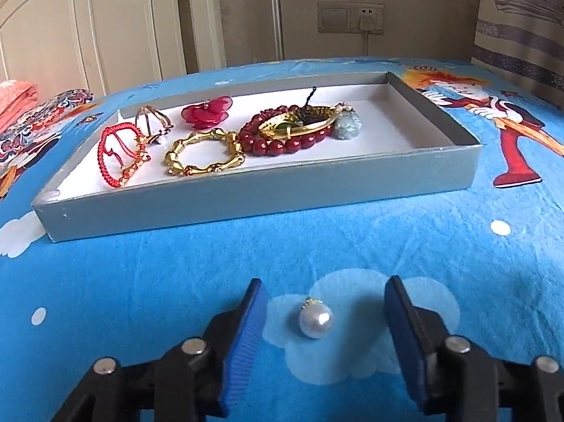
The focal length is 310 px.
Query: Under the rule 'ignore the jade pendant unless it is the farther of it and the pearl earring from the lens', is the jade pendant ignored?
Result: no
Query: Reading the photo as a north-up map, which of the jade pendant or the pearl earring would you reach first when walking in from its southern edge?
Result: the pearl earring
